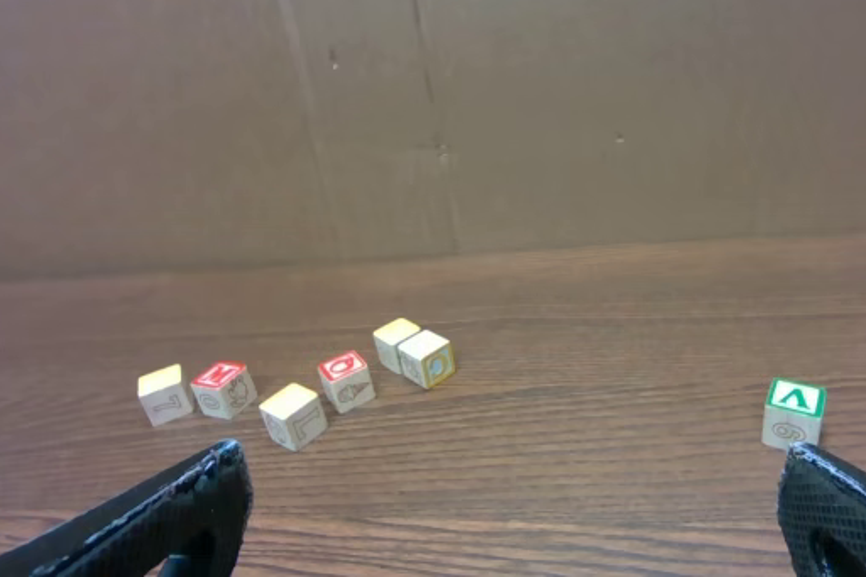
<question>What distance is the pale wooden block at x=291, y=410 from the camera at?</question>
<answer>37.2 cm.</answer>
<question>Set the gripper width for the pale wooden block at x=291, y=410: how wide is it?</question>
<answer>4.0 cm.</answer>
